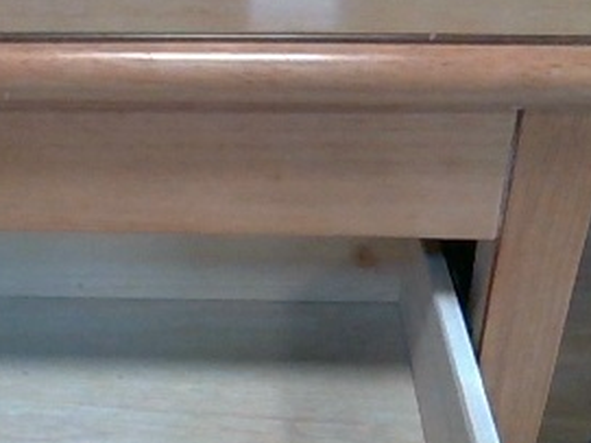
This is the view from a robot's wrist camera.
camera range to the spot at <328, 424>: 43.3 centimeters.
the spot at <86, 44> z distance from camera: 33.2 centimeters.
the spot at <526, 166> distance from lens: 36.6 centimeters.
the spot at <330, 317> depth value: 50.9 centimeters.
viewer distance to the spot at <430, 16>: 36.1 centimeters.
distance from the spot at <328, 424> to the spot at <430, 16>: 20.2 centimeters.
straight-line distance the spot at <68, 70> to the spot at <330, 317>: 23.9 centimeters.
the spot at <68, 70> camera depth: 32.8 centimeters.
